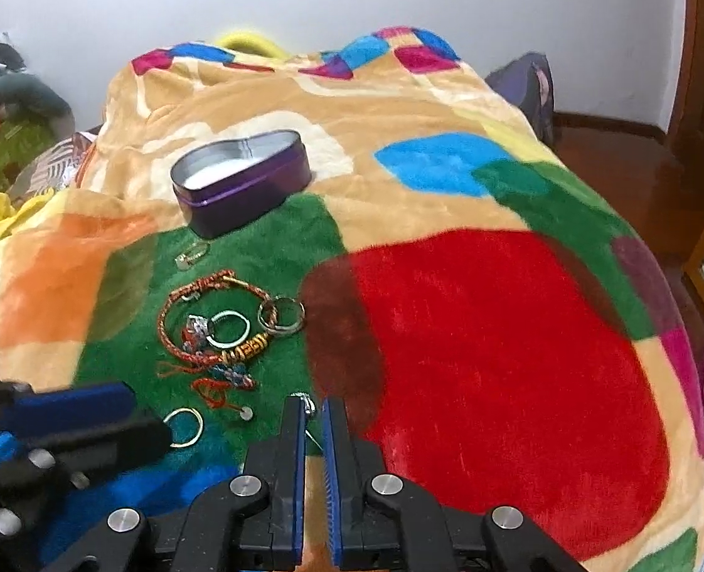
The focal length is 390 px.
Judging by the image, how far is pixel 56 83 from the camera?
1.223m

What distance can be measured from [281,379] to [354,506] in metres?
0.087

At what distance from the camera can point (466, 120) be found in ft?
1.033

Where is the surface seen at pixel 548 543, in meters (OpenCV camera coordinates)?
(0.041, 0.049, 0.056)

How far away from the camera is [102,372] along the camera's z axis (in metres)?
0.157

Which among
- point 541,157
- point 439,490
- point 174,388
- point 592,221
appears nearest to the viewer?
point 439,490

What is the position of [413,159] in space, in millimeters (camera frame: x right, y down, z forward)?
(47, -93, 274)

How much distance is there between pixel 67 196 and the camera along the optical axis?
26.7cm

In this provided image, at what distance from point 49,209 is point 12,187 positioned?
1112 mm

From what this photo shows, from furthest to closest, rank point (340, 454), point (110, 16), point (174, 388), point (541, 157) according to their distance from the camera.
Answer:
point (110, 16)
point (541, 157)
point (174, 388)
point (340, 454)

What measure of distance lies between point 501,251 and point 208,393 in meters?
0.152

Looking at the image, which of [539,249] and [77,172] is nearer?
[539,249]

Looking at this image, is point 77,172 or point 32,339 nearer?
point 32,339

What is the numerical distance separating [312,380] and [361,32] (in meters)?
1.525

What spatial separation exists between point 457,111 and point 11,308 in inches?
15.88

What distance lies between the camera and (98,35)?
112.1 cm

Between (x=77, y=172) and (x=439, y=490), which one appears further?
(x=77, y=172)

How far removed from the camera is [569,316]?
159 millimetres

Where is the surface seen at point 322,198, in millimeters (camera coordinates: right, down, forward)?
(-17, -53, 230)

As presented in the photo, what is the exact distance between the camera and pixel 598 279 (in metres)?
0.177

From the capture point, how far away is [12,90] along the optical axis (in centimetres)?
101.0

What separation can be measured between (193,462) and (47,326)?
0.421ft

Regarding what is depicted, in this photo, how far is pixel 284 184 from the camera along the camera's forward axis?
0.803 feet
